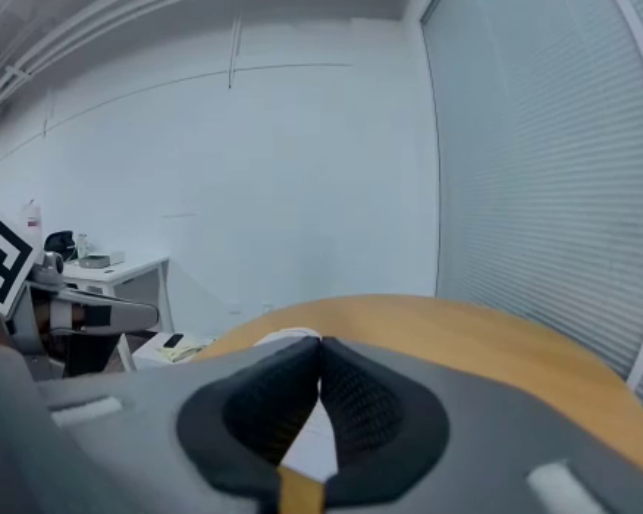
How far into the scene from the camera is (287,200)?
145.2 cm

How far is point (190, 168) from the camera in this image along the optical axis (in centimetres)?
139.8

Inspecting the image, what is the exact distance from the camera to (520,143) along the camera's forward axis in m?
0.566

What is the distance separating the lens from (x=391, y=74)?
1.251 metres

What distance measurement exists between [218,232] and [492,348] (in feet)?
5.301

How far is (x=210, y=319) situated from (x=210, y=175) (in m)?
1.105

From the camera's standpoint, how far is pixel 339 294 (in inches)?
62.46

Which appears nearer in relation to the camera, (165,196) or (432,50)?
(432,50)

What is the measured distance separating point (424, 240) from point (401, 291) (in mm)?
429

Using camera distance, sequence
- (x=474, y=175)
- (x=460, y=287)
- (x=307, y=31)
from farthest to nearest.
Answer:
1. (x=307, y=31)
2. (x=460, y=287)
3. (x=474, y=175)

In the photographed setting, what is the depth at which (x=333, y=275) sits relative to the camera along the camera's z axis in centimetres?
155.8

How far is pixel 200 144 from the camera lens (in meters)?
1.362

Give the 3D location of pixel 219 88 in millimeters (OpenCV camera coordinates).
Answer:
(-761, -1218, 1271)

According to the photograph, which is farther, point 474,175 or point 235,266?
point 235,266

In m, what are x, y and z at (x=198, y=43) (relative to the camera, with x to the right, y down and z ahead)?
(-1.007, -1.691, 1.169)

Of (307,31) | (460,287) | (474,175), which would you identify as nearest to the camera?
(474,175)

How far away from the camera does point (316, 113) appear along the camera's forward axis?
1327mm

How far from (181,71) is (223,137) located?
2.469 ft

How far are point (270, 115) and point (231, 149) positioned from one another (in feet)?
1.203

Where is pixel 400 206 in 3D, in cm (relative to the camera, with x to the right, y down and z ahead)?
(54.2, -34.1, 144.9)

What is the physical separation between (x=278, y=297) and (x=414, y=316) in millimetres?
1105

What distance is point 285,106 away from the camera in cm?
131.5

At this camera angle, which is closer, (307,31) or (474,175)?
(474,175)
